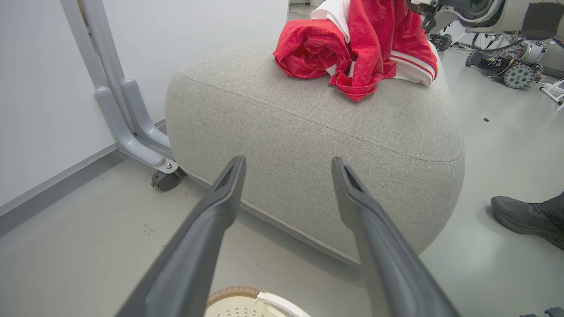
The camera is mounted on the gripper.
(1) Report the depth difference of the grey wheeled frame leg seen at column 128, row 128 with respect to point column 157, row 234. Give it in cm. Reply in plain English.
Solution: It's 11.0 cm deeper.
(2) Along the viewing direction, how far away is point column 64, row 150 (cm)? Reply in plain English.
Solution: 51.1 cm from the camera.
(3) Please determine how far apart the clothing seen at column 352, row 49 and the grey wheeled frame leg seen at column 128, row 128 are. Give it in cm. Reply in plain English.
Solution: Close to 65.3 cm.
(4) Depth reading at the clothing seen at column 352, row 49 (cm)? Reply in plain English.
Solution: 32.9 cm or so.
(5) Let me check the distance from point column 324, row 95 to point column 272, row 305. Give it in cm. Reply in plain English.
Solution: Best guess: 33.5 cm.
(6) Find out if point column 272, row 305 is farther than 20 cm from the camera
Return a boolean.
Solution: true
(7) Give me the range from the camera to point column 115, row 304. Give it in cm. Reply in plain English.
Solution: Roughly 40.3 cm.
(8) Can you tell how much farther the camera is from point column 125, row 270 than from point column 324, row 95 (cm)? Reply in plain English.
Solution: Roughly 10.9 cm.
